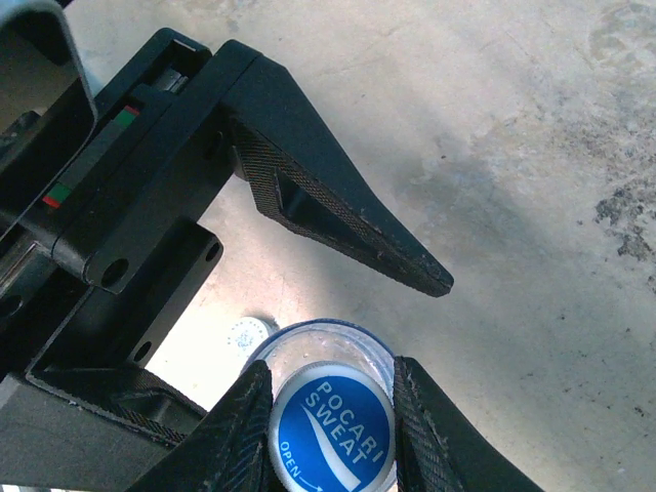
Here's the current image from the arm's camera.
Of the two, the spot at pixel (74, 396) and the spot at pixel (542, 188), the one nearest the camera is the spot at pixel (74, 396).
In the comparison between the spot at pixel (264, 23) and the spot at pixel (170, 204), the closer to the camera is the spot at pixel (170, 204).
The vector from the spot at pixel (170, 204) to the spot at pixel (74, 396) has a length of 47 mm.
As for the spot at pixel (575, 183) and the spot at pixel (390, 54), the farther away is the spot at pixel (390, 54).
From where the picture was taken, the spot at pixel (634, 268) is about 249 mm away.
